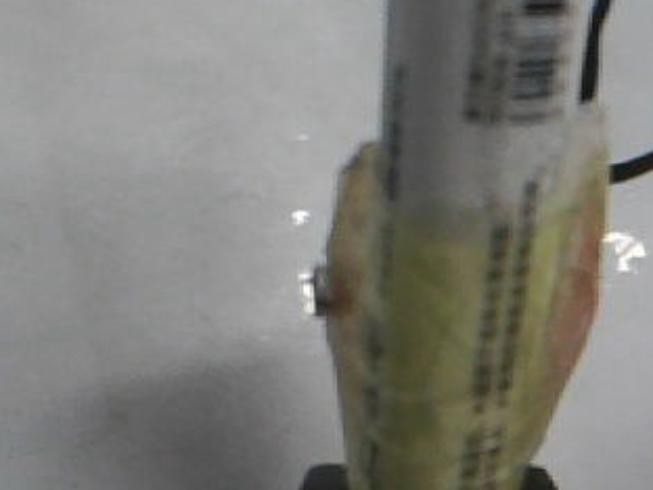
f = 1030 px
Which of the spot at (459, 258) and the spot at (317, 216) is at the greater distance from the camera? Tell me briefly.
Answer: The spot at (317, 216) is deeper.
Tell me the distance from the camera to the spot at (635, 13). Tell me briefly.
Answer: Somewhere near 17.8 cm.
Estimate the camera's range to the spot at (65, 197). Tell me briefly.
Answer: The spot at (65, 197) sits about 15.0 cm away.
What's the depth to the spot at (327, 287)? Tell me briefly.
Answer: About 10.1 cm from the camera.
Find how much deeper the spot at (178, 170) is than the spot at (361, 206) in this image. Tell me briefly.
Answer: About 6.3 cm further away.
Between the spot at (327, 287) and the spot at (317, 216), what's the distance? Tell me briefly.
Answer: Roughly 6.2 cm in a straight line.
